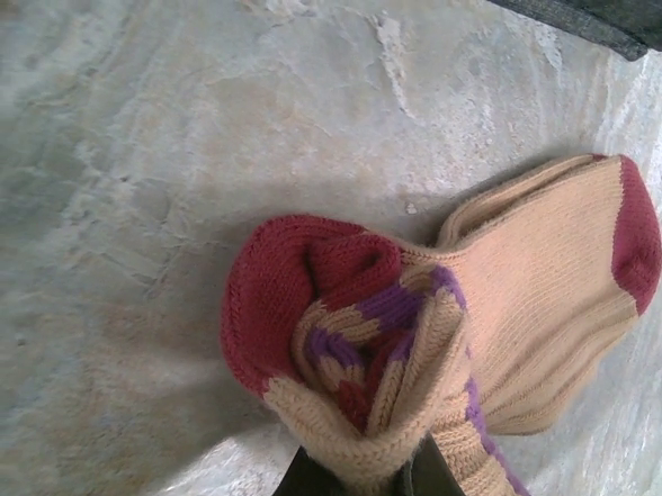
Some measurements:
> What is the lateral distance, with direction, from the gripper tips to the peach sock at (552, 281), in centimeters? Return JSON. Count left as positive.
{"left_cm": -6.5}
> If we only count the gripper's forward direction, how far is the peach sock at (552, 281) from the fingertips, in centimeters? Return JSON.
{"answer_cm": 6.4}
